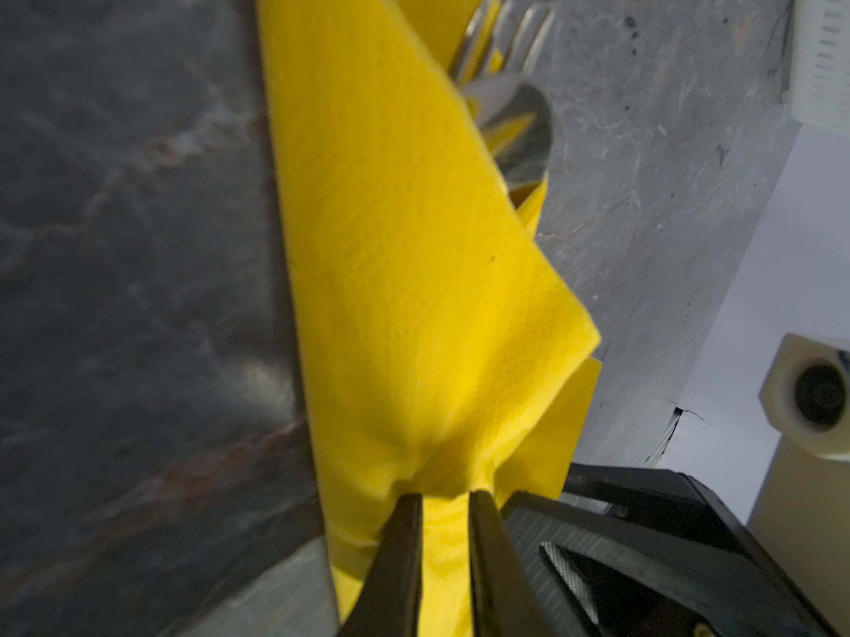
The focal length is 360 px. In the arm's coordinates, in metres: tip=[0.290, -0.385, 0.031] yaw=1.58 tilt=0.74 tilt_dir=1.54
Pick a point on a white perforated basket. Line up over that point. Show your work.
White perforated basket: at (842, 47)
Where the gripper would land: (434, 518)
Error right in the picture ≈ 0.254 m
Error up in the picture ≈ 0.111 m
Picture right, in the arm's axes = (cos(yaw), sin(yaw)) = (cos(1.58), sin(1.58)) = (-0.009, 1.000)
Picture up, in the arm's axes = (-sin(yaw), cos(yaw)) = (-1.000, -0.009)
Move = error right × picture right + error up × picture up = 0.254 × (-0.009, 1.000) + 0.111 × (-1.000, -0.009) = (-0.113, 0.253) m
Target = tip + move = (0.290, -0.385) + (-0.113, 0.253) = (0.177, -0.132) m
Length of the move = √((-0.113)² + 0.253²) = 0.277 m
Lined up before the move (within 0.02 m)? 0.277 ≥ 0.02, so no
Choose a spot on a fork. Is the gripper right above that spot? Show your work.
Fork: at (523, 52)
Where the gripper would land: (434, 518)
Error right in the picture ≈ 0.036 m
Error up in the picture ≈ 0.097 m
Picture right, in the arm's axes = (cos(yaw), sin(yaw)) = (cos(1.58), sin(1.58)) = (-0.009, 1.000)
Picture up, in the arm's axes = (-sin(yaw), cos(yaw)) = (-1.000, -0.009)
Move = error right × picture right + error up × picture up = 0.036 × (-0.009, 1.000) + 0.097 × (-1.000, -0.009) = (-0.097, 0.035) m
Target = tip + move = (0.290, -0.385) + (-0.097, 0.035) = (0.193, -0.350) m
Length of the move = √((-0.097)² + 0.035²) = 0.103 m
Lined up (within 0.02 m)? 0.103 ≥ 0.02, so no
